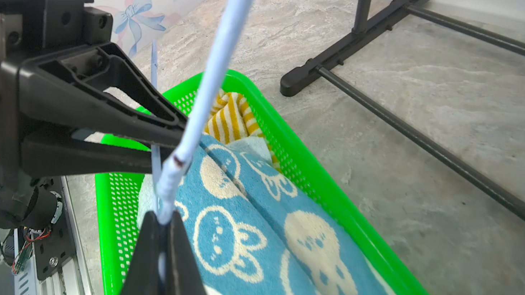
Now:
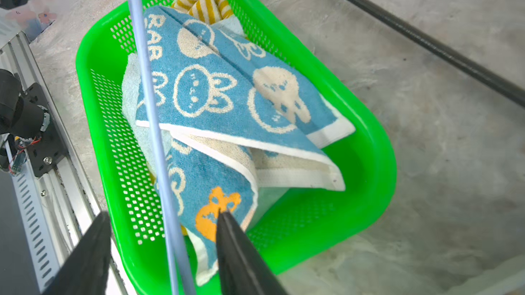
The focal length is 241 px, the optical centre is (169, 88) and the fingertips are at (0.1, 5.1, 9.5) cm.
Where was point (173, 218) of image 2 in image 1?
out of view
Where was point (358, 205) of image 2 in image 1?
out of view
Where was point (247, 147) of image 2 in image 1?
out of view
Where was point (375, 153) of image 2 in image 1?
out of view
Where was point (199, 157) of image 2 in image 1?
out of view
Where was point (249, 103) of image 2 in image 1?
[282, 276]
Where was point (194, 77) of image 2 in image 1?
[217, 222]
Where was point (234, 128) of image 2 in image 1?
out of view
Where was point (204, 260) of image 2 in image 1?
out of view
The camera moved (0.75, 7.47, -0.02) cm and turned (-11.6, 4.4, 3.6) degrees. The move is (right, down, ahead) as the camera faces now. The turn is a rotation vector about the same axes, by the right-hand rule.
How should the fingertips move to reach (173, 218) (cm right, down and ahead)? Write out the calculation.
In image 1: out of view, so can't triangulate
Estimated depth: about 10.6 cm
Right of the camera: about 0.2 cm
Down from the camera: about 5.3 cm
Offset = (right, down, depth) - fingertips = (0.2, 5.3, 10.6) - (0.1, 5.1, 9.5) = (0.1, 0.2, 1.1) cm
Between the fingers? maybe
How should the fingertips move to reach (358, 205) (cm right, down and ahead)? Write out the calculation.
In image 1: out of view, so can't triangulate
Estimated depth: about 19.2 cm
Right of the camera: about 15.2 cm
Down from the camera: about 8.7 cm
Offset = (right, down, depth) - fingertips = (15.2, 8.7, 19.2) - (0.1, 5.1, 9.5) = (15.1, 3.6, 9.7) cm
Between the fingers? no
